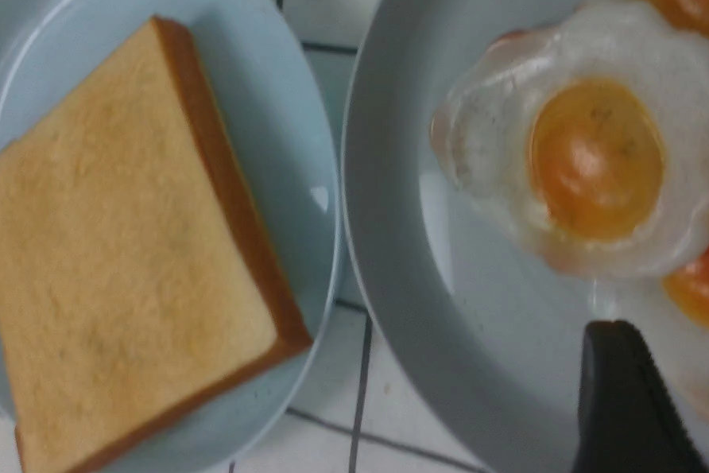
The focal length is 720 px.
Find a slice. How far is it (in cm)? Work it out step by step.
Pixel: (148, 315)
Edge pixels: (51, 111), (173, 421)
Size in the image = √((173 − 51)² + (421 − 111)²) = 333 px
Real size ≈ 11.9 cm
Depth = focal length × real size ÷ size in the image = 720 × 11.9 ÷ 333 = 25.7 cm
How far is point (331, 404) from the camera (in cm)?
24.8
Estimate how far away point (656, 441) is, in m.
0.087
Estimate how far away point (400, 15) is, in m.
0.215
